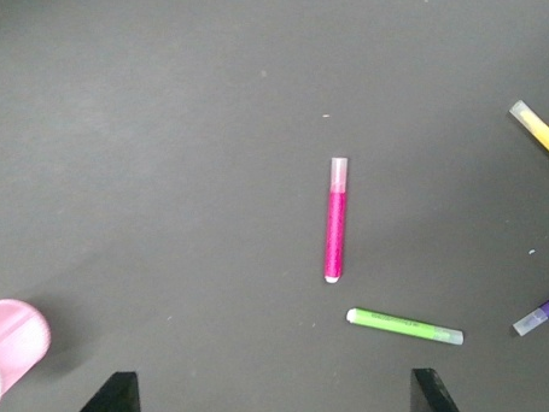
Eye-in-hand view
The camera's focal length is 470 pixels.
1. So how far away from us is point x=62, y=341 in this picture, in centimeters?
In camera coordinates, point x=62, y=341 has a depth of 52.7 cm.
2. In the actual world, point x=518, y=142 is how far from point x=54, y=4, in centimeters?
Point x=54, y=4 lies at a distance from point x=518, y=142 of about 48.2 cm.
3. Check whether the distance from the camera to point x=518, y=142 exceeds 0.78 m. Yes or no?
no
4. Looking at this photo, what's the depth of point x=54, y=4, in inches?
Point x=54, y=4 lies at roughly 18.3 in from the camera.
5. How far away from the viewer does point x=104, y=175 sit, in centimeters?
From the viewpoint of this photo, point x=104, y=175 is 49.3 cm away.
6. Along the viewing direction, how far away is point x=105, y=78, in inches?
The depth of point x=105, y=78 is 18.8 in.
